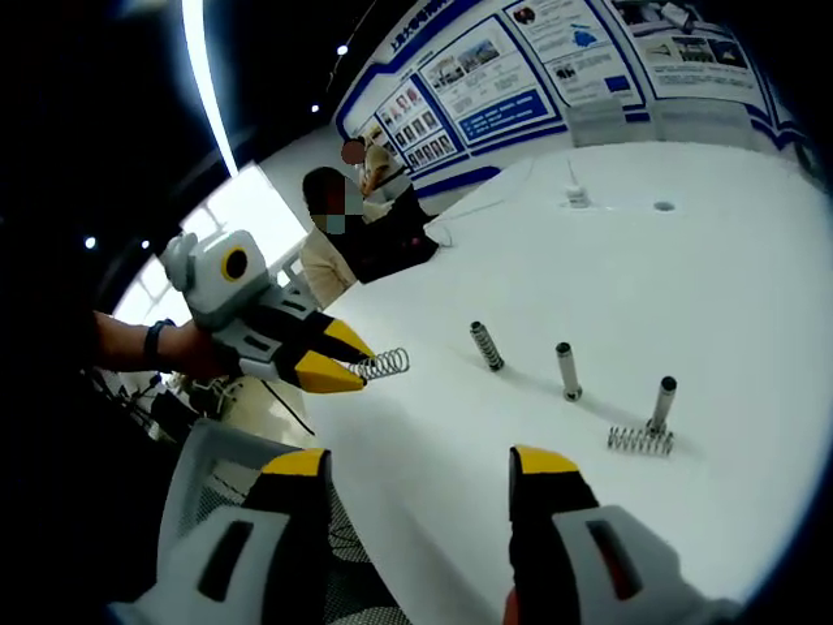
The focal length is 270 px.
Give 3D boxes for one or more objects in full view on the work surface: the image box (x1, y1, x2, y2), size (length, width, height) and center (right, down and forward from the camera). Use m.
1. metal pin: [556, 342, 582, 402], [0.013, 0.011, 0.057], [0.114, 0.047, 0.178] m

